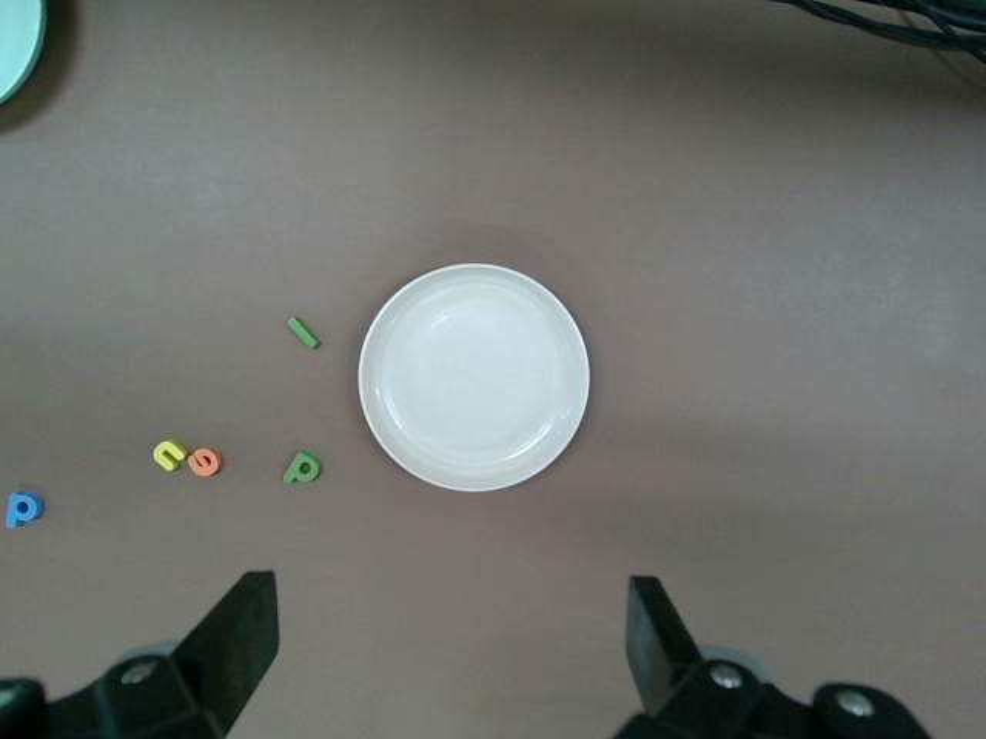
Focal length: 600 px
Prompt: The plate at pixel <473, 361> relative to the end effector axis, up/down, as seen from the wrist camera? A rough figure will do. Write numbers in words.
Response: Up three centimetres

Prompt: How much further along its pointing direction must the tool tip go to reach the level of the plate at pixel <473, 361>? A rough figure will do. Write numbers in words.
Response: Thirty-seven centimetres

